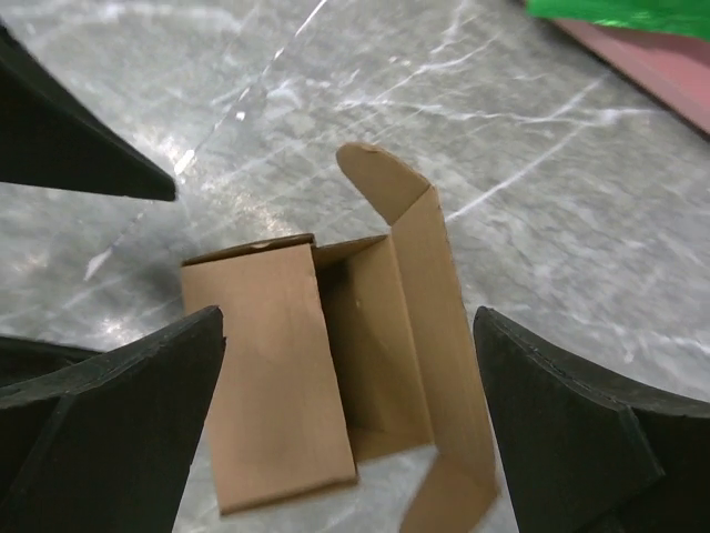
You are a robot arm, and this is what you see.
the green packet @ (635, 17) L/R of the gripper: right
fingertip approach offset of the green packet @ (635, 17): 23.9 centimetres
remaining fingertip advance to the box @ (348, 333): 5.4 centimetres
